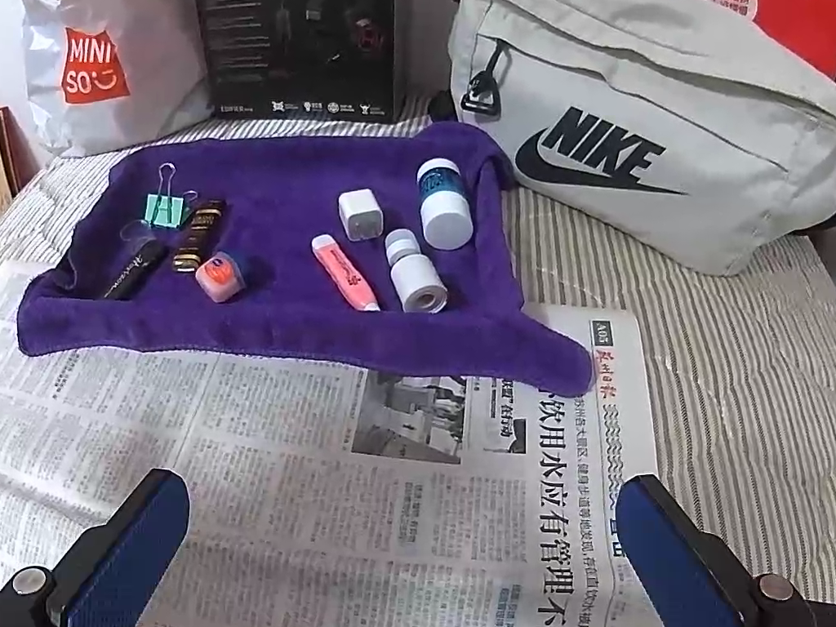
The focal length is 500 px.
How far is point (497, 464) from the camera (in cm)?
26.6
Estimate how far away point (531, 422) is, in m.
0.28
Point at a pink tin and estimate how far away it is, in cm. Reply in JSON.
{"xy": [220, 276], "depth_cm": 32.4}
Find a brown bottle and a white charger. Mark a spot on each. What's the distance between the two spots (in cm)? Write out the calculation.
Brown bottle: pixel (198, 236), depth ≈ 36.6 cm
White charger: pixel (360, 214), depth ≈ 35.8 cm
Offset across the image ≈ 12.9 cm
Depth offset = 36.6 - 35.8 = 0.8 cm
Distance = sqrt(offset across the image^2 + depth offset^2) = sqrt(12.9^2 + 0.8^2) = 12.9 cm
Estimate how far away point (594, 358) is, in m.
0.30
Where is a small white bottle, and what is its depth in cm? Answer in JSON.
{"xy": [415, 269], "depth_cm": 31.7}
